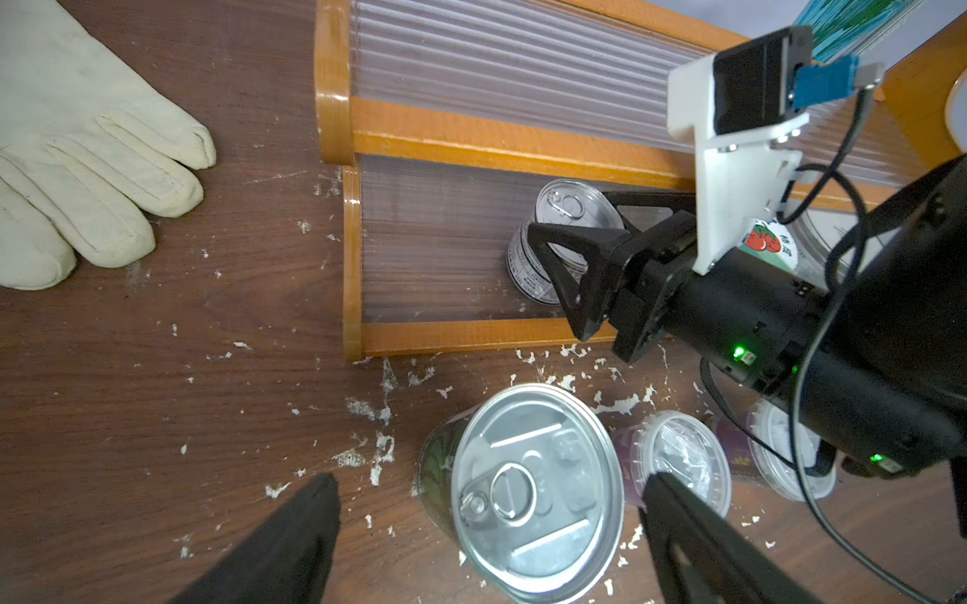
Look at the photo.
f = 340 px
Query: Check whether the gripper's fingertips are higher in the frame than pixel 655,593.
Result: yes
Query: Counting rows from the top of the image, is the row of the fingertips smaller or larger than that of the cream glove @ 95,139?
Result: larger
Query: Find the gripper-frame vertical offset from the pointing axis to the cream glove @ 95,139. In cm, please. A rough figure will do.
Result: up by 7
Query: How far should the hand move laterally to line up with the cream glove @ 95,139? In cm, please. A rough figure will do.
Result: left by 27
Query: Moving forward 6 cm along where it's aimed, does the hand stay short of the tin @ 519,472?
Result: no
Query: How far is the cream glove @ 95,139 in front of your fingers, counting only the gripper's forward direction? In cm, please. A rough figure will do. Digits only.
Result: 19
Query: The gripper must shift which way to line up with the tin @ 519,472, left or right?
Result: right
